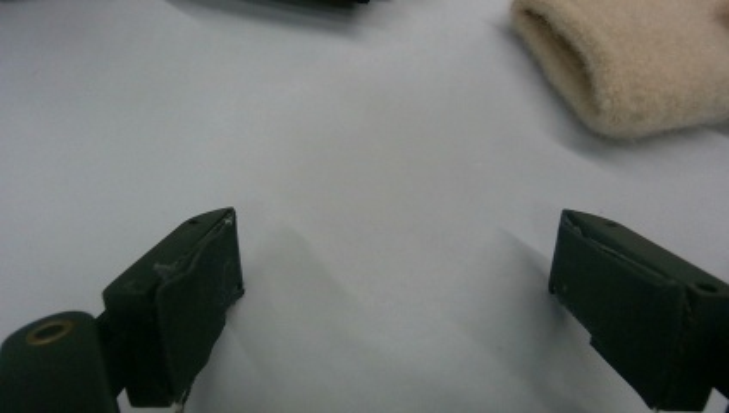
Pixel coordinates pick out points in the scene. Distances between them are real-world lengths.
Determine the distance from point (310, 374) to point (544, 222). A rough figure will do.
3 inches
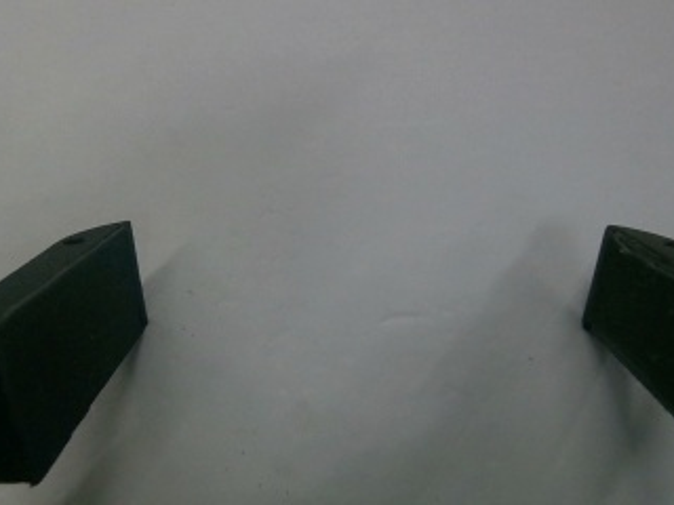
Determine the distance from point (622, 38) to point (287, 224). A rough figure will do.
5 inches
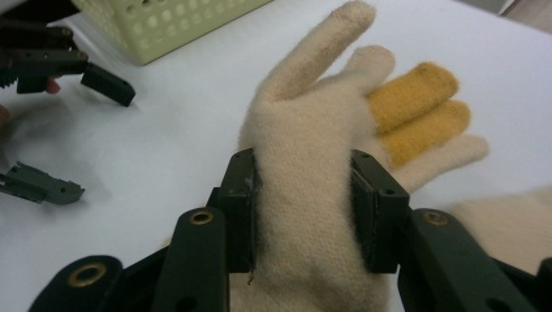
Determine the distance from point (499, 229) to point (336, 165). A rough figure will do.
5 inches
